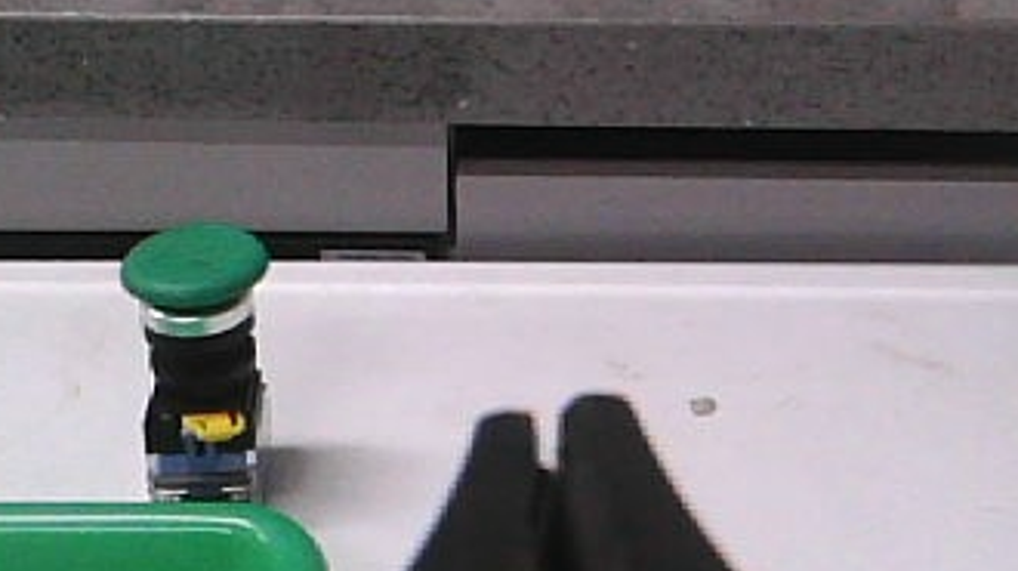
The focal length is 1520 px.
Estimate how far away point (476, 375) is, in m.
0.493
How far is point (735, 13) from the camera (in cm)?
52.9
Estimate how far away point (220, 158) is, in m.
0.557
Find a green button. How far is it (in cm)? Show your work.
Location: (189, 270)
Edge pixels: (121, 279), (265, 259)
Size in pixels = sqrt((265 - 121)^2 + (279 - 259)^2) = 145 px
Actual size ≈ 3.7 cm
Distance from the camera = focal length * actual size / size in pixels = 1520 * 3.7 / 145 = 38.8 cm
